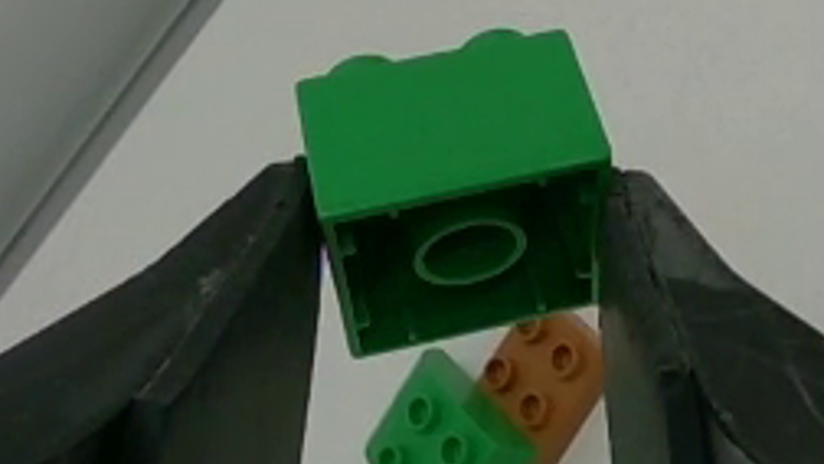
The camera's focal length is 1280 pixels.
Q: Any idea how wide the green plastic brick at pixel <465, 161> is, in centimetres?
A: About 3.0 cm.
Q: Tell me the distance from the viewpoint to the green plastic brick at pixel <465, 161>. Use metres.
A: About 0.131 m.
